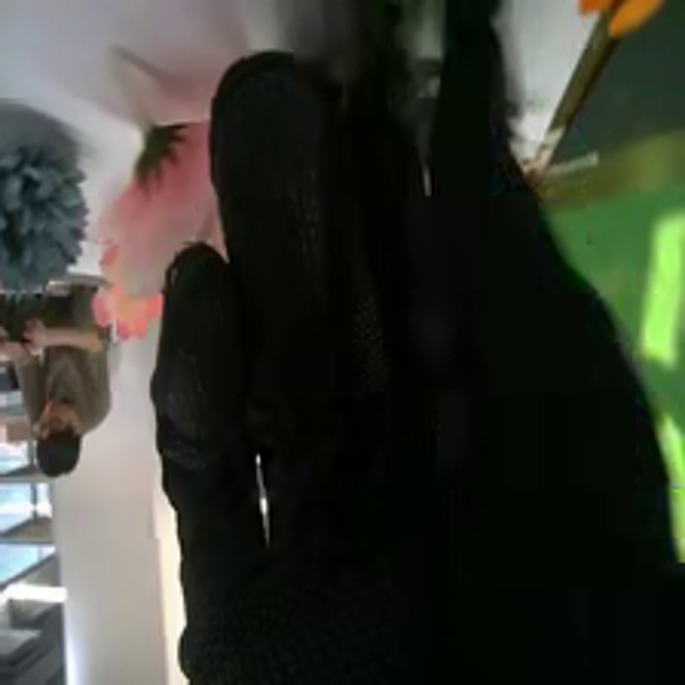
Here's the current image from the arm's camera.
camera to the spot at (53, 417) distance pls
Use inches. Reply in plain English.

The spot at (53, 417) has a depth from the camera of 71.4 inches.

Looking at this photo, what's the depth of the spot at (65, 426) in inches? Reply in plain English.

Relative to the camera, the spot at (65, 426) sits at a depth of 73.2 inches.

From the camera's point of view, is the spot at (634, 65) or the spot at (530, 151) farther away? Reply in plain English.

Of the pair the spot at (530, 151) and the spot at (634, 65), the one farther out is the spot at (530, 151).

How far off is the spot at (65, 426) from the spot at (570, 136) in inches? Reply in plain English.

The spot at (570, 136) and the spot at (65, 426) are 93.3 inches apart.

